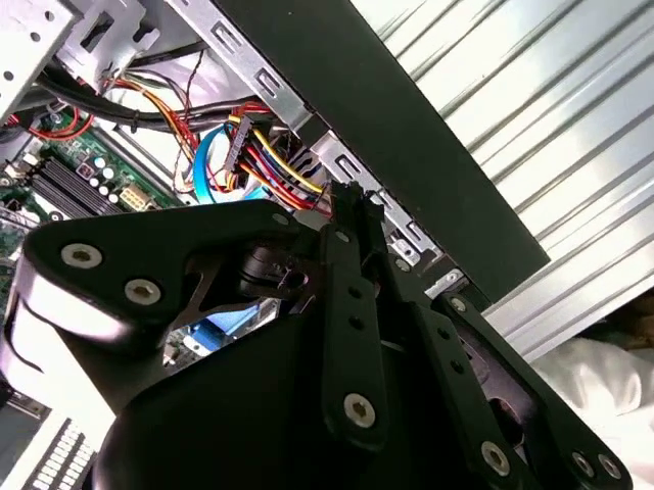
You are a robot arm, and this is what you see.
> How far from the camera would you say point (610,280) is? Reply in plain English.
Maybe 40.7 cm.
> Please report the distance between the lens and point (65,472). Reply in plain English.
Maybe 37.3 cm.
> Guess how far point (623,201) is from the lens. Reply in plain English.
Roughly 37.0 cm.
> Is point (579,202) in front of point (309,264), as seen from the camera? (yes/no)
no
